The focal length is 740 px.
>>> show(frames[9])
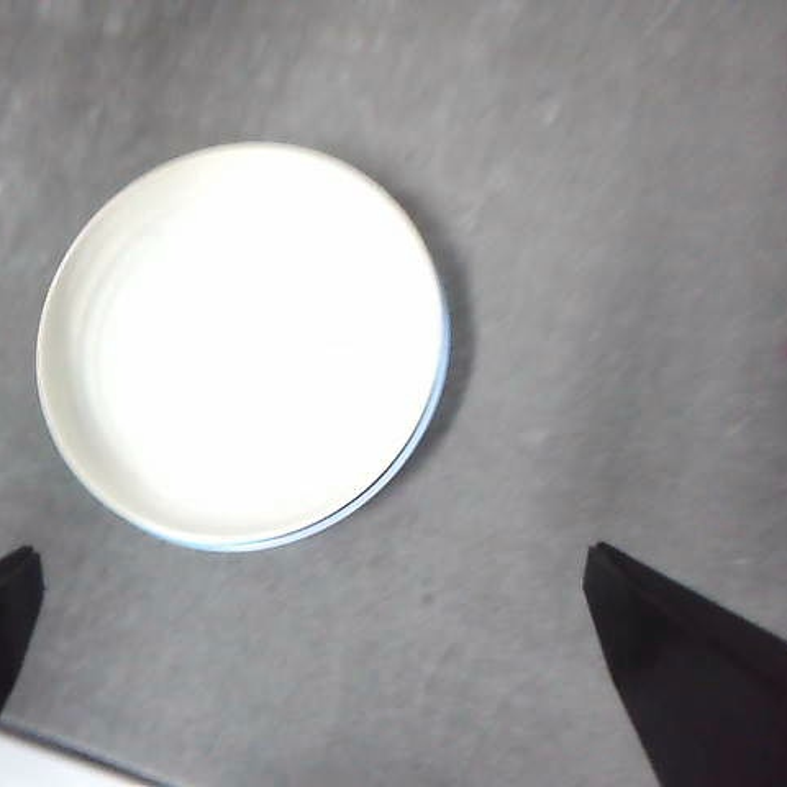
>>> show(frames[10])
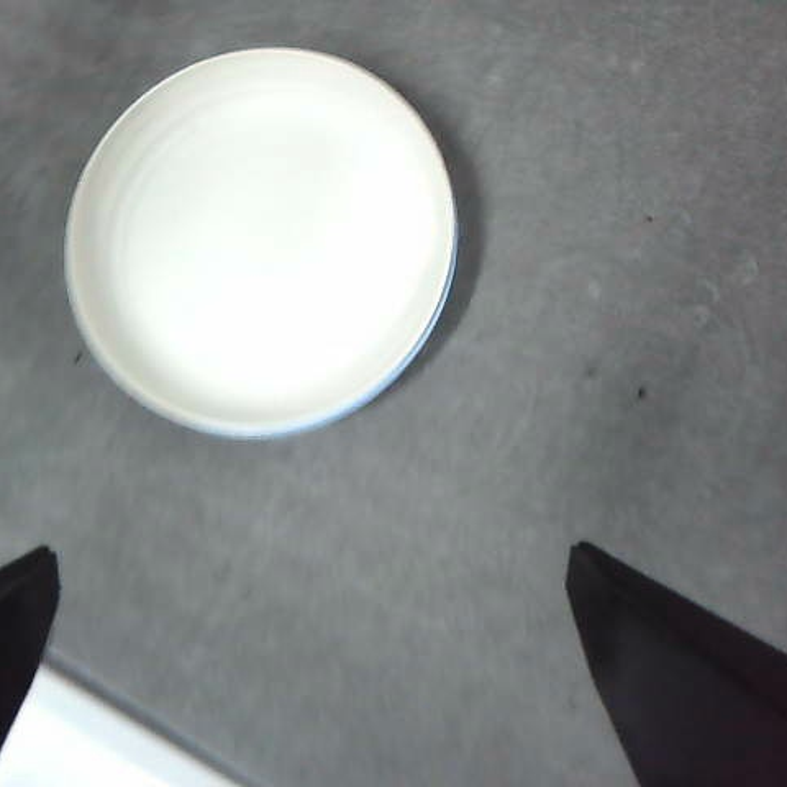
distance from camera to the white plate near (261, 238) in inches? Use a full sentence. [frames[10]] As far as I can tell, the white plate near (261, 238) is 15.6 inches from the camera.
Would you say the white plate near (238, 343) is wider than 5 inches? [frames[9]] Yep.
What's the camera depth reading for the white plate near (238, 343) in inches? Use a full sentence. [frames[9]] As far as I can tell, the white plate near (238, 343) is 15.4 inches from the camera.
